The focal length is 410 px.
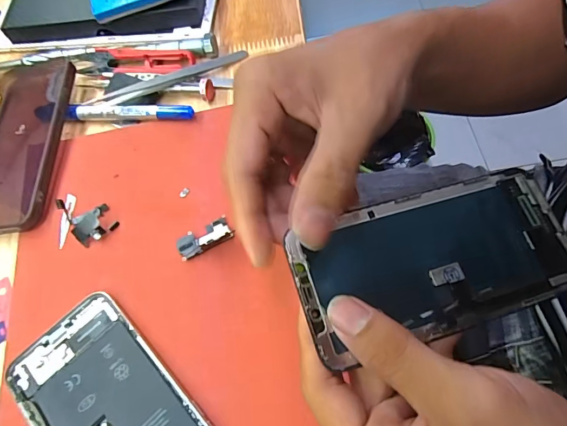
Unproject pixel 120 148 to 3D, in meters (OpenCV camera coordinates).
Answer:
(-0.120, -0.048, 0.305)

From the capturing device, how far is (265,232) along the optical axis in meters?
0.20

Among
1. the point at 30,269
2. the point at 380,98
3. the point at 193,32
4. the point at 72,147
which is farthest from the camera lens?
the point at 193,32

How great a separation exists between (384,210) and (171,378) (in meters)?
0.15

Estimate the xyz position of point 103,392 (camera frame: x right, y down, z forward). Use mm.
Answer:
(-98, 97, 223)

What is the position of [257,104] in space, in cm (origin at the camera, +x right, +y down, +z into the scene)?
(-1.1, -4.8, 18.2)

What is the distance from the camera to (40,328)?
0.837ft

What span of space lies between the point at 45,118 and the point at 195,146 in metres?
0.13

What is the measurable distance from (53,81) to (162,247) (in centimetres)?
17.8

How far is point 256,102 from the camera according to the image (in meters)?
0.18

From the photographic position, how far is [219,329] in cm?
23.7

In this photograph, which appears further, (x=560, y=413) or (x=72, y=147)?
(x=72, y=147)

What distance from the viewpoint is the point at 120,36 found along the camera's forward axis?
35.7cm

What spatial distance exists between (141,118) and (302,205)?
19.3 cm

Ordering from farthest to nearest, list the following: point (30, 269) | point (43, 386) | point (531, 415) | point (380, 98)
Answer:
point (30, 269) > point (43, 386) > point (380, 98) > point (531, 415)

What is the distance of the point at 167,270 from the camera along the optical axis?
0.843 feet

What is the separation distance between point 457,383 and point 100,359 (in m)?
0.19

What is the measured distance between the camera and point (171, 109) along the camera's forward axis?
304 millimetres

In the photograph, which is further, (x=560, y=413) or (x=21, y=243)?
(x=21, y=243)

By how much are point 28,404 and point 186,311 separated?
0.311ft

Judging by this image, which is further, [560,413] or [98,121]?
[98,121]

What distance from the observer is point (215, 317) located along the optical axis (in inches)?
9.45

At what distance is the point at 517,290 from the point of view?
19.1 centimetres
